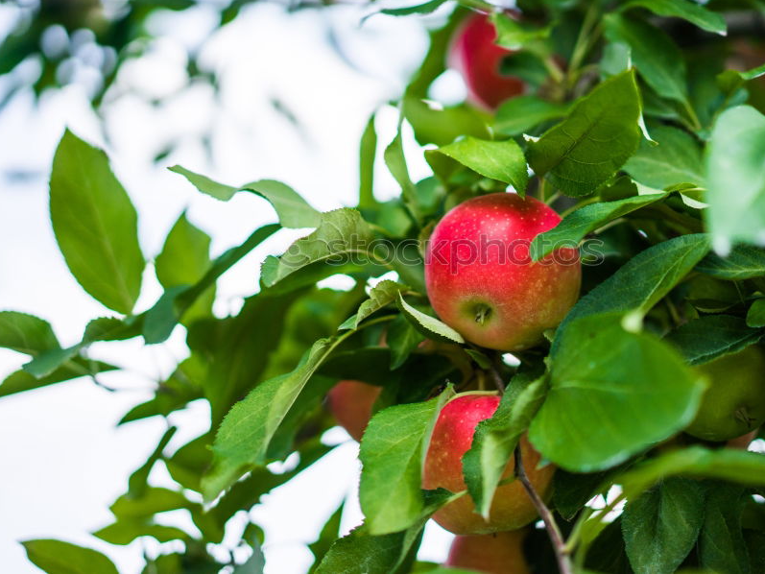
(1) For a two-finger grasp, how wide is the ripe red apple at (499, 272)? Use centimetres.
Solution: around 7.5 cm
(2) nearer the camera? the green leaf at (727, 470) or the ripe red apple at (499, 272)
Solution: the green leaf
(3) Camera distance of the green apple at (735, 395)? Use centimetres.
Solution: around 63.5 cm
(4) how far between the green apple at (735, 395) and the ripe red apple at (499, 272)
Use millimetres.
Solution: around 131 mm
